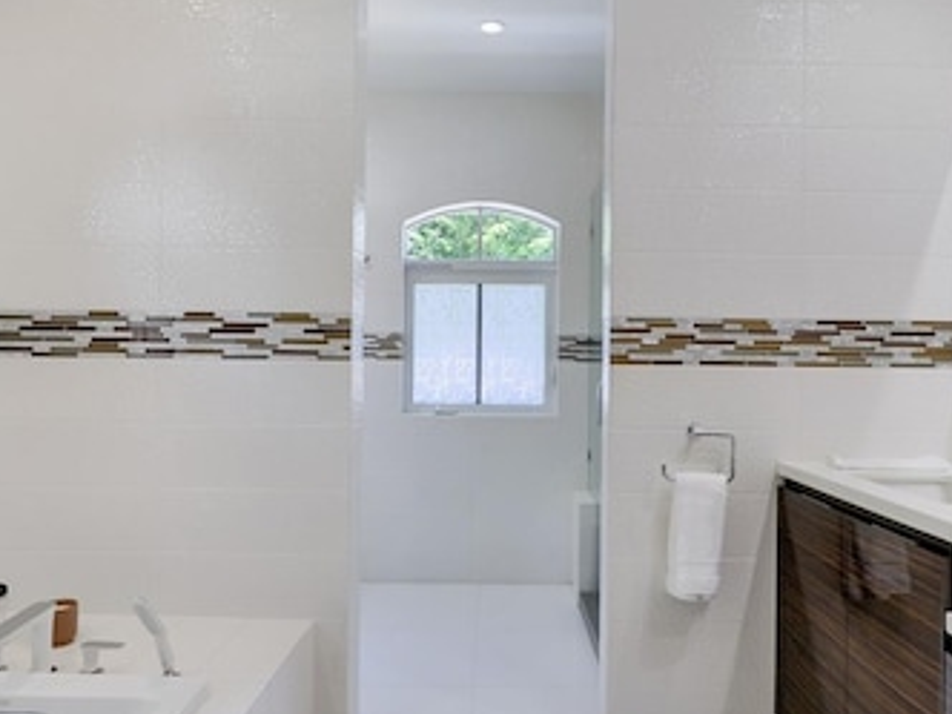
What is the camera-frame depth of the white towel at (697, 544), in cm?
247.5
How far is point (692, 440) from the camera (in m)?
2.582
